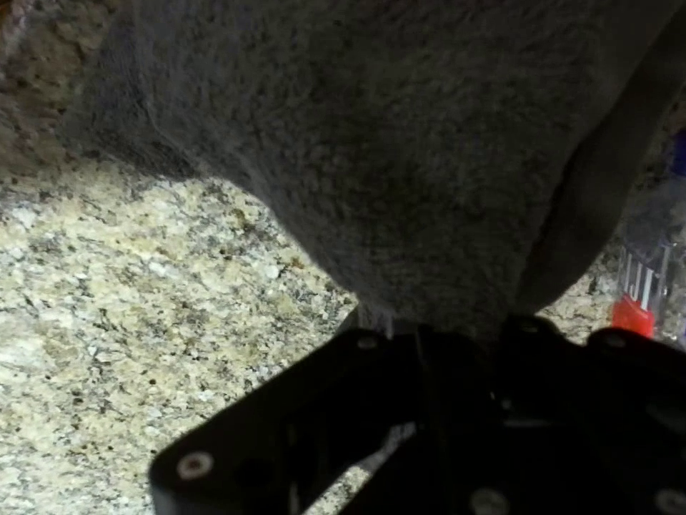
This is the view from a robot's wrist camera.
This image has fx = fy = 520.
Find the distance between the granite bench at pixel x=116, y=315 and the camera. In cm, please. The camera sees the granite bench at pixel x=116, y=315 at a depth of 36.8 centimetres.
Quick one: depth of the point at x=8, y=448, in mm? Looking through the camera, the point at x=8, y=448 is about 427 millimetres away.
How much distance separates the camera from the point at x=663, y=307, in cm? Looking through the camera, the point at x=663, y=307 is about 31.6 centimetres away.
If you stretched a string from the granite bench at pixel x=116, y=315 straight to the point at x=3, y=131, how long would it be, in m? Measured point to point, the granite bench at pixel x=116, y=315 and the point at x=3, y=131 are 0.132 metres apart.
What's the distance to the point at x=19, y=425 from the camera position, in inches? The point at x=19, y=425 appears at a camera distance of 16.3 inches.
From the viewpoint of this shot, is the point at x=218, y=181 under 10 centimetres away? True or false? false
